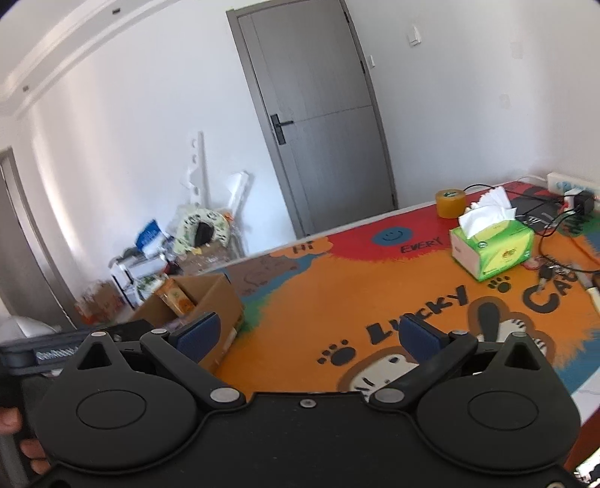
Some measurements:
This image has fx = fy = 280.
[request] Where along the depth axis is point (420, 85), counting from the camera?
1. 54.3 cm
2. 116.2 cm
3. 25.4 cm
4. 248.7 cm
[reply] 2
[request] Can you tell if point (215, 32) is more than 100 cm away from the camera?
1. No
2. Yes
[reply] 2
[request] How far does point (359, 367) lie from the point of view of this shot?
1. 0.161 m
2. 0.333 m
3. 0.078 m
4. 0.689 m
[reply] 2
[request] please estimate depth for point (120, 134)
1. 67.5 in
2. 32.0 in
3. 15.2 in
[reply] 1
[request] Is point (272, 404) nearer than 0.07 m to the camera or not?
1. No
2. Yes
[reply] 2
